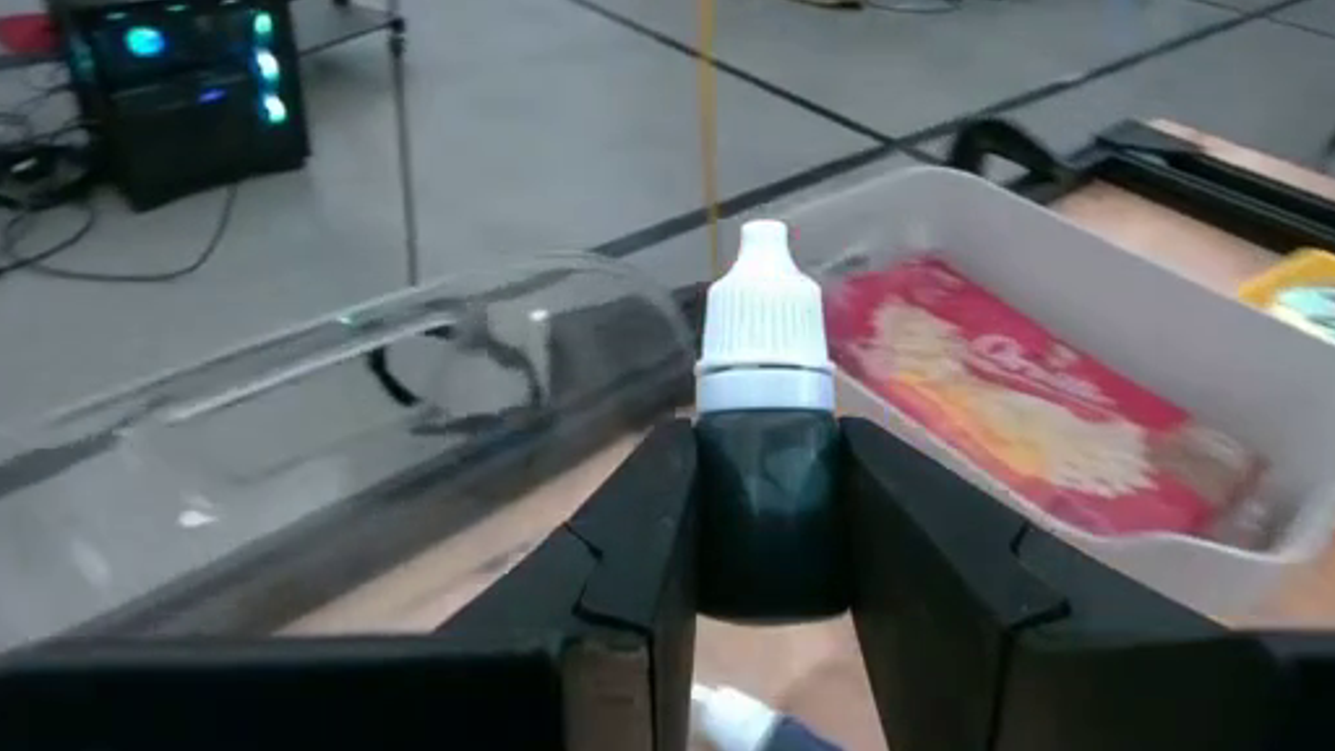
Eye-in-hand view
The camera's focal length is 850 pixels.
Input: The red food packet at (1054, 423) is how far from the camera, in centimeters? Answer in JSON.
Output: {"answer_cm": 30}
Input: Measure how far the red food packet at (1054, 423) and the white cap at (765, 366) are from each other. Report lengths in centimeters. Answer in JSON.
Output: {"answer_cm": 24}
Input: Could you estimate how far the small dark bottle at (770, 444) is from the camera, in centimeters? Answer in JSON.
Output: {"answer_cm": 9}
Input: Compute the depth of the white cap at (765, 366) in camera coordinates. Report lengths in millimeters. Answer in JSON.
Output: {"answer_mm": 98}
